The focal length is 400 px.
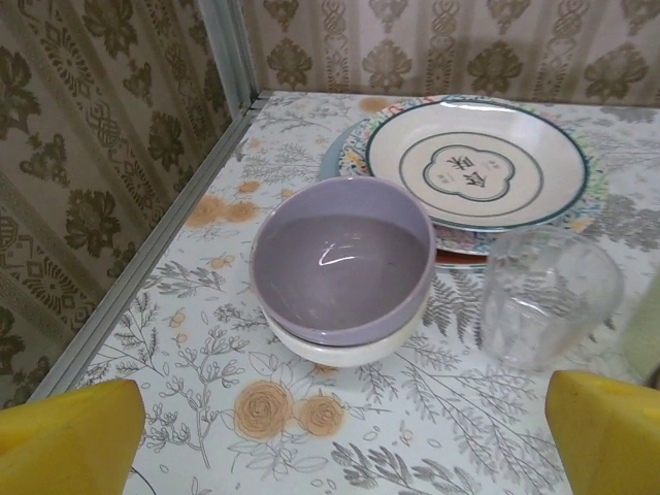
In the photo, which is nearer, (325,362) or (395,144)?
(325,362)

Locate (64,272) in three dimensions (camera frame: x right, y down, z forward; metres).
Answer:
(-0.247, 0.023, 0.365)

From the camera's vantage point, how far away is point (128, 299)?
0.36 metres

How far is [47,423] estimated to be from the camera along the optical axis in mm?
71

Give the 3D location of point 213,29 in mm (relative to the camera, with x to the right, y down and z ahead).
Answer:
(-159, -292, 531)

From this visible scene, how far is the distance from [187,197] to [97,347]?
0.632ft

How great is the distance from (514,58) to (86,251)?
0.54m

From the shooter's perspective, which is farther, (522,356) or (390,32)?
(390,32)

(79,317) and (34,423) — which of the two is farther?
(79,317)

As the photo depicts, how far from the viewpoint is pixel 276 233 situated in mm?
268

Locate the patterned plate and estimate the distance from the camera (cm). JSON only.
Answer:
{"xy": [476, 165], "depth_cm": 39.3}

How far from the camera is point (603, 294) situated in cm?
23.8

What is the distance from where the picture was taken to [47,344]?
0.36 m

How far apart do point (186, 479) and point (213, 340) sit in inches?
3.76

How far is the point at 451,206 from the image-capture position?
14.05 inches

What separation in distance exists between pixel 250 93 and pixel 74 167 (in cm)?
31.4

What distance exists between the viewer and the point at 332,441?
0.25 metres

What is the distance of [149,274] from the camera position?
1.219ft
